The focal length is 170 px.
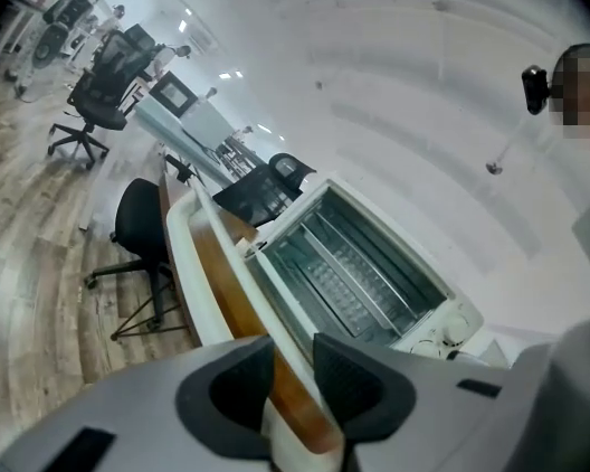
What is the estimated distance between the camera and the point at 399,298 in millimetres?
272

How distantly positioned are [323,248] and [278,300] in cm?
13.6

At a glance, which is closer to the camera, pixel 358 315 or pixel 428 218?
pixel 358 315

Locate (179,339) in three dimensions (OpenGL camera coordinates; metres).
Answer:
(-0.654, -0.571, -0.729)

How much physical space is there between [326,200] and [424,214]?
15.230 ft

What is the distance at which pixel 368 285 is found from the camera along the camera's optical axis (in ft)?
0.986

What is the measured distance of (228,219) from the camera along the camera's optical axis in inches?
18.83

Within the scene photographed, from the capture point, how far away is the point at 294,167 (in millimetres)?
918

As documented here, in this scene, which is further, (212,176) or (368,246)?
(212,176)

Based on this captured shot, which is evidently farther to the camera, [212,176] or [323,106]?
[323,106]

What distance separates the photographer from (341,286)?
12.93 inches

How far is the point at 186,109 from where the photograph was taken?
1.047 metres

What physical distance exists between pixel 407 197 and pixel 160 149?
554.9 cm

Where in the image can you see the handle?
(188, 253)

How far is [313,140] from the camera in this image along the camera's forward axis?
170.73 inches

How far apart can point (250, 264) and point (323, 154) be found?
526.3 cm

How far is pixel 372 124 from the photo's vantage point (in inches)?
126.18

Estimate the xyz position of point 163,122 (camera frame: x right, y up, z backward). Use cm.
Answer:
(-64.4, 58.4, -63.3)
